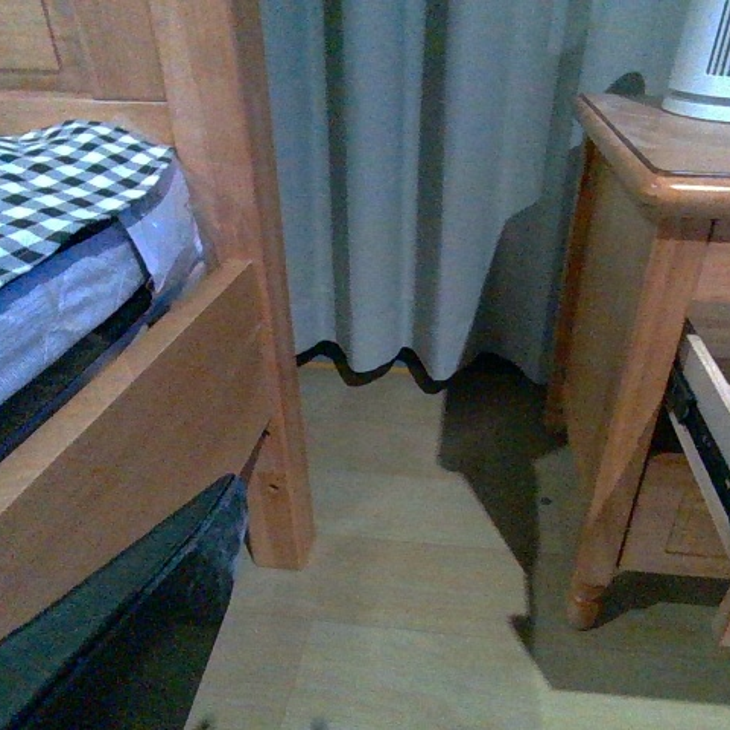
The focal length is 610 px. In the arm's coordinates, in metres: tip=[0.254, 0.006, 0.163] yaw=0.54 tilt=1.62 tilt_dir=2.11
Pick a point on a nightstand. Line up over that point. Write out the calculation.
Nightstand: pixel (645, 304)
Where the gripper would land: below the picture
Offset right in the picture: about 0.149 m
Offset up in the picture: about 0.328 m
Picture right, in the arm's axes = (cos(yaw), sin(yaw)) = (cos(0.54), sin(0.54)) = (0.858, 0.514)
Picture up, in the arm's axes = (-sin(yaw), cos(yaw)) = (-0.514, 0.858)
Move = offset right * picture right + offset up * picture up = 0.149 * (0.858, 0.514) + 0.328 * (-0.514, 0.858) = (-0.041, 0.358) m
New position = tip + move = (0.254, 0.006) + (-0.041, 0.358) = (0.213, 0.364) m
Distance to move = sqrt((-0.041)^2 + 0.358^2) = 0.360 m
Already lined up (within 0.02 m)? 0.360 >= 0.02, so no
